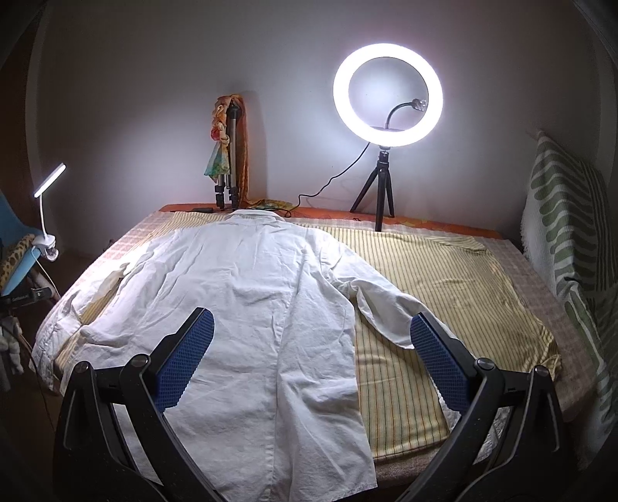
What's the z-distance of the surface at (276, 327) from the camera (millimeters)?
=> 328 mm
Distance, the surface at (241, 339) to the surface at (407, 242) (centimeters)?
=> 42.3 cm
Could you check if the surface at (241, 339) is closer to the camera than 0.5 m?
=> yes
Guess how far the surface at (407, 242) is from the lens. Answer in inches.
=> 21.1 in
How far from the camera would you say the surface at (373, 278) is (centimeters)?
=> 42.0 cm
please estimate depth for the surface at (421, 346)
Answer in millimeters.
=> 92 mm
